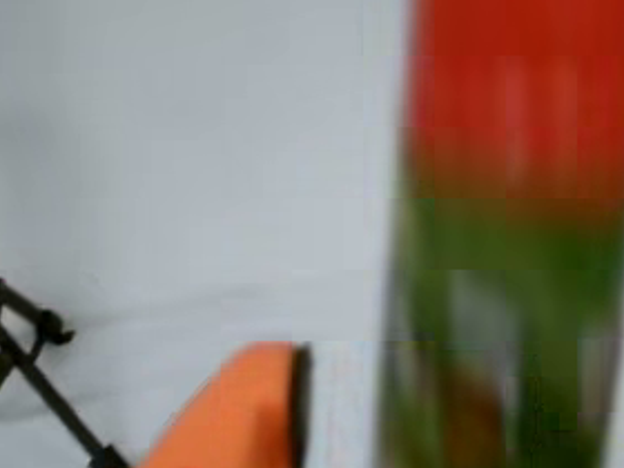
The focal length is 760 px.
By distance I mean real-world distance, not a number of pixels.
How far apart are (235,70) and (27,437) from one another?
0.225 meters

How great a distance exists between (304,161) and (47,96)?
152mm

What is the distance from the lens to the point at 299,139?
1.560 feet

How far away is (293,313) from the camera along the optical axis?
0.470 metres

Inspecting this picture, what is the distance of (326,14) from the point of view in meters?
0.453

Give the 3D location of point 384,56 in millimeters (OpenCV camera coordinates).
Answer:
(45, -111, 466)

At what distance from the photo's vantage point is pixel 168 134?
0.463 m

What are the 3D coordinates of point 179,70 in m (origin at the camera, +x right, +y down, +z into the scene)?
(-0.078, -0.097, 0.452)

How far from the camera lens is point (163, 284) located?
1.612 ft

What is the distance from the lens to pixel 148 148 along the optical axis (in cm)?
46.4

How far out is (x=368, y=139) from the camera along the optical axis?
0.481m

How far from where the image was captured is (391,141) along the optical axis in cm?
48.4

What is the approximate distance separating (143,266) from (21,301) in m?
0.074

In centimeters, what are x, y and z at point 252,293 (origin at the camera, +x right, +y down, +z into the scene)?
(-3.8, 3.8, 50.1)

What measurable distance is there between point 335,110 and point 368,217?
7.5cm

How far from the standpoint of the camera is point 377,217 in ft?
1.629

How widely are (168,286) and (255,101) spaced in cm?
12.9
